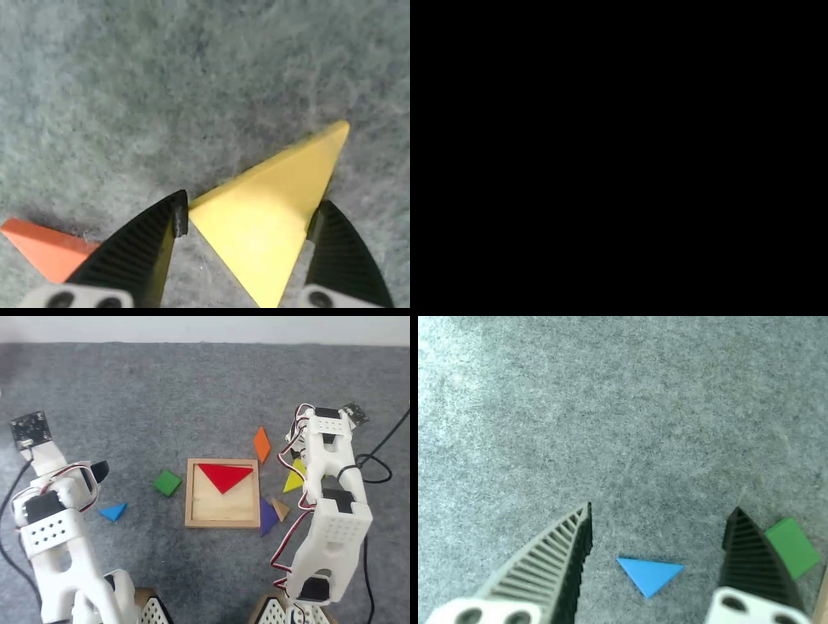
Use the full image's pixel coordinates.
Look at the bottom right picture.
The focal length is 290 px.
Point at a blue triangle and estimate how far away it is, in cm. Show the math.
Location: (648, 574)
Edge pixels: (646, 597), (651, 561)
Apparent size = sqrt((651 - 646)**2 + (597 - 561)**2) = 36 px
True size ~ 2.2 cm
Distance from the camera = focal length * true size / apparent size = 290 * 2.2 / 36 = 17.7 cm
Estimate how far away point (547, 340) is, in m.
0.189
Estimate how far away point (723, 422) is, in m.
0.195
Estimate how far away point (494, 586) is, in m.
0.081
